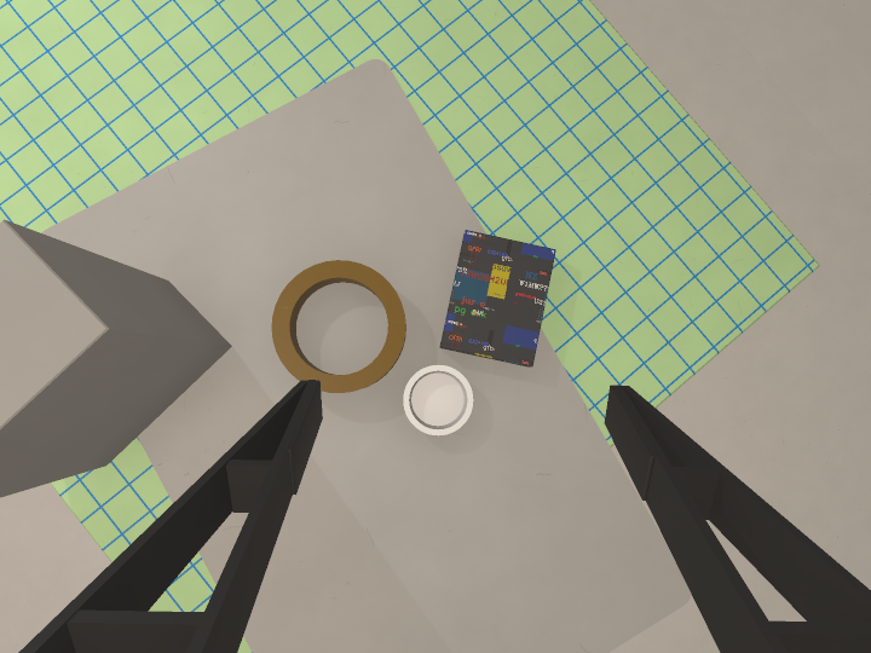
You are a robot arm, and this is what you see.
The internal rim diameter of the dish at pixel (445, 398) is 5 centimetres.
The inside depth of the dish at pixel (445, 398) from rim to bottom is 1 centimetre.
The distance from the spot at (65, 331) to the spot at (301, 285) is 19 centimetres.
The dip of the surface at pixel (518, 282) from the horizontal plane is 0°.
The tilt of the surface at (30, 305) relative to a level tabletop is 0°.
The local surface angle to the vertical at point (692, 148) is 90°.
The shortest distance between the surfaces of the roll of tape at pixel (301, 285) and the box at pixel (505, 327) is 3 centimetres.
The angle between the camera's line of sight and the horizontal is 85°.
